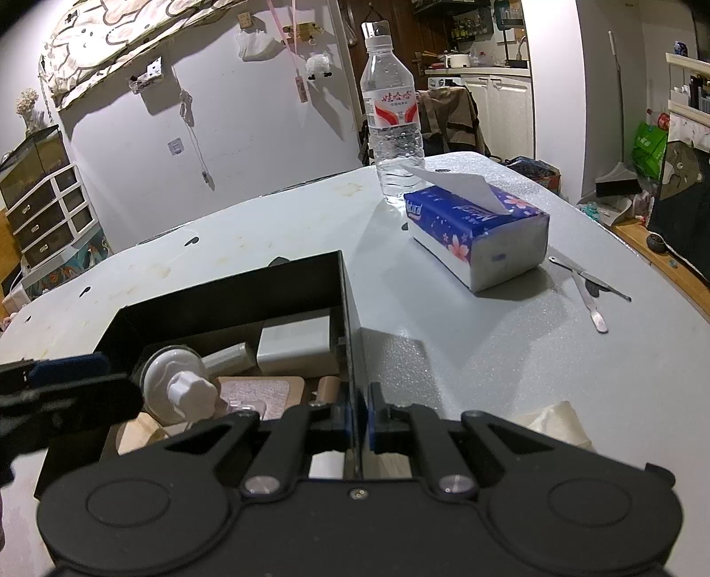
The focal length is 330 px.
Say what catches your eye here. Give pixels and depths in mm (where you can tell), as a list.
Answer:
- clear blister (258,393)
- white tabletop (466,351): 212 mm

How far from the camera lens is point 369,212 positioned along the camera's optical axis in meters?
0.407

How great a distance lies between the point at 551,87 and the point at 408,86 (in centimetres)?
146.4

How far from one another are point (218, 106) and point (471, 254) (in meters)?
1.095

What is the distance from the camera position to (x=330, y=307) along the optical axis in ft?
0.754

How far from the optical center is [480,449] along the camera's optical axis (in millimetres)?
70

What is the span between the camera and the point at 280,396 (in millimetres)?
189

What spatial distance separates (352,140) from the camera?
1077 millimetres

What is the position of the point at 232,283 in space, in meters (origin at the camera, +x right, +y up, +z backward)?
(-0.089, 0.017, -0.215)

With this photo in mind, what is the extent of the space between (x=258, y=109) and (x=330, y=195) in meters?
0.752

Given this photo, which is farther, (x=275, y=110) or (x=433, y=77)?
(x=433, y=77)

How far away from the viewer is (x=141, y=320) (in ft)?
0.733

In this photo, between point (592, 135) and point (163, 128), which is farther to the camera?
point (592, 135)

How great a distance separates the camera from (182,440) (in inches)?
2.61

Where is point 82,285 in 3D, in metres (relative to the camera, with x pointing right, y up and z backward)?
(-0.552, 0.044, -0.477)

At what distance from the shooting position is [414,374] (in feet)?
0.678

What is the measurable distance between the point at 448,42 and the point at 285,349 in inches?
136.39

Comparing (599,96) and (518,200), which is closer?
(518,200)
